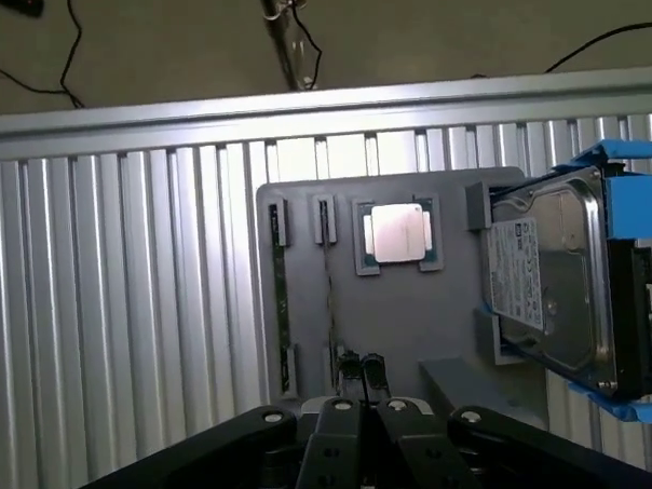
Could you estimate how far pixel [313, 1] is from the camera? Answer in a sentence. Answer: The distance from the camera to pixel [313, 1] is 1168 millimeters.
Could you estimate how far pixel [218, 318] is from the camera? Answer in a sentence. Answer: The distance from the camera to pixel [218, 318] is 333 millimeters.
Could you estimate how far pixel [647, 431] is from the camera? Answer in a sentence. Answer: The distance from the camera to pixel [647, 431] is 327 millimeters.
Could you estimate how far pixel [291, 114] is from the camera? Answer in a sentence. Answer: The distance from the camera to pixel [291, 114] is 336 millimeters.
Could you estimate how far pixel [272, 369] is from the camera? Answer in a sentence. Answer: The distance from the camera to pixel [272, 369] is 325 millimeters.
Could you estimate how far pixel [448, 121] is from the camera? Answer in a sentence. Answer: The distance from the camera to pixel [448, 121] is 334 millimeters.
